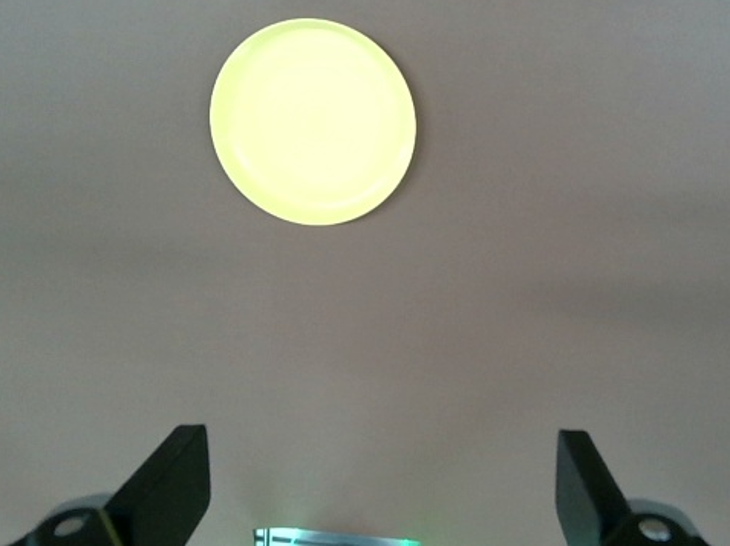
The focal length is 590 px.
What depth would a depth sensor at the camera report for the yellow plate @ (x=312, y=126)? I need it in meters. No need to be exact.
0.55 meters.
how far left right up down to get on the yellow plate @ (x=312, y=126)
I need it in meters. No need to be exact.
Shift 0.09 meters left and 0.11 meters up.
